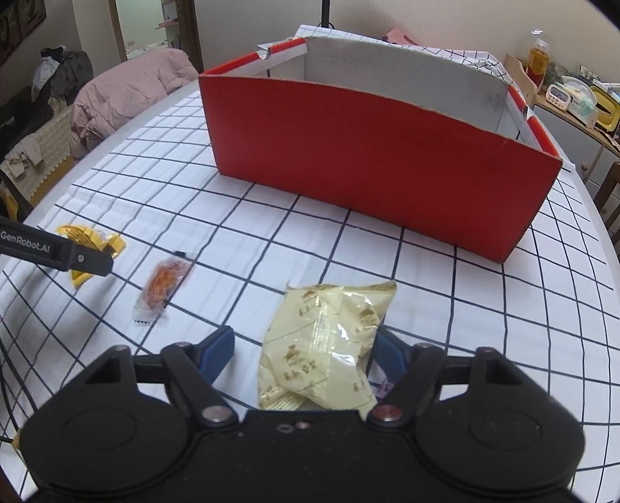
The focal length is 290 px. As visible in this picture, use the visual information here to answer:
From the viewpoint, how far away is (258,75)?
25.6cm

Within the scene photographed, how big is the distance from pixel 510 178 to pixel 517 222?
0.040 m

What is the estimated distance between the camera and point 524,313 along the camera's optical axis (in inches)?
6.88

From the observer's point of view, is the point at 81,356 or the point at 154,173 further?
the point at 154,173

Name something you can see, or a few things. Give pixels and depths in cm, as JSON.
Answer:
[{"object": "pale yellow snack packet", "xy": [326, 348], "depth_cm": 13.2}, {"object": "small orange-red sachet", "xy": [163, 288], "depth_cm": 18.4}, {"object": "red open box", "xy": [372, 166], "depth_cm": 19.3}]

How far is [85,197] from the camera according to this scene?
0.888ft

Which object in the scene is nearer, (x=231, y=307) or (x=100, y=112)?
(x=231, y=307)

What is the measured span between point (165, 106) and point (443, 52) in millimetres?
780

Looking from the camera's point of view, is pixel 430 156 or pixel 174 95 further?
pixel 174 95

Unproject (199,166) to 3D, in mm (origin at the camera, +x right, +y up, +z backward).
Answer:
(-115, 106, -288)

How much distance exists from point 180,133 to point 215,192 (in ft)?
0.548

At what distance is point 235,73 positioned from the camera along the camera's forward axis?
0.221 metres

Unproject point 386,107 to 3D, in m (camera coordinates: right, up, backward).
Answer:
(0.049, 0.094, -0.150)

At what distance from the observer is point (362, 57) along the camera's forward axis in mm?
296

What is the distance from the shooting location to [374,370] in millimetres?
158

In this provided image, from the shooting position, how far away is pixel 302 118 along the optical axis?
0.606 ft

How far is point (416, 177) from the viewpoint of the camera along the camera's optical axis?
0.182m

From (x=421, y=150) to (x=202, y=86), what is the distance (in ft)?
0.584
